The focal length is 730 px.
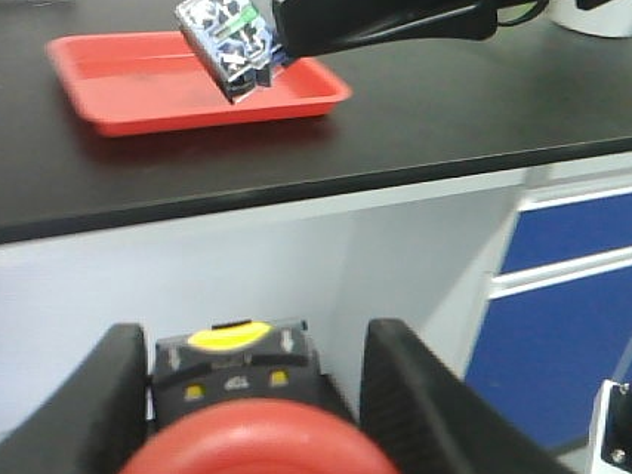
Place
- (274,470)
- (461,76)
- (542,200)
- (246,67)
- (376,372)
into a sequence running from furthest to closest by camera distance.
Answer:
1. (461,76)
2. (542,200)
3. (246,67)
4. (376,372)
5. (274,470)

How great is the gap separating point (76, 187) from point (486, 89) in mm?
583

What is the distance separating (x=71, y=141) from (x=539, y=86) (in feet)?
2.128

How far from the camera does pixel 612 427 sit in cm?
54.4

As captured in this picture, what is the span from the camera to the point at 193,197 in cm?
72.5

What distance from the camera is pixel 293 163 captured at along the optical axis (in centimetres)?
80.4

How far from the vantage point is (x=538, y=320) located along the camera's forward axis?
1.147 meters

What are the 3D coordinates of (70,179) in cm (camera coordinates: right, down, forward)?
(-24.9, -5.7, 72.2)

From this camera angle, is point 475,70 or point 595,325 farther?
point 595,325

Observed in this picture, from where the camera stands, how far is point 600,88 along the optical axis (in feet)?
3.510

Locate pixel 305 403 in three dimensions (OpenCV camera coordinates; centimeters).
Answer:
(-0.1, 2.0, 9.2)

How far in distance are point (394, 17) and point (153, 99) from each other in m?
0.708

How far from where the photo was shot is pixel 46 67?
0.941 metres

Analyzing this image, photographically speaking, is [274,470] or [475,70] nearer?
[274,470]

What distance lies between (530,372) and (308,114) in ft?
2.018

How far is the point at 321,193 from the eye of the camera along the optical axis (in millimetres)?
777

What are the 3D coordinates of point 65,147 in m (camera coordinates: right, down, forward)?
(-0.274, -0.097, 0.778)

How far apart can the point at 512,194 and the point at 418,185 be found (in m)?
0.175

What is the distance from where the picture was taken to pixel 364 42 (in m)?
0.249

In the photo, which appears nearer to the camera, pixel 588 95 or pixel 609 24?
pixel 588 95

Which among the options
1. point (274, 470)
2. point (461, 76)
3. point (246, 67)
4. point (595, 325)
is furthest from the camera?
point (595, 325)

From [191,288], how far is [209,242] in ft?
0.289

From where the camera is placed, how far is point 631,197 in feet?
3.495
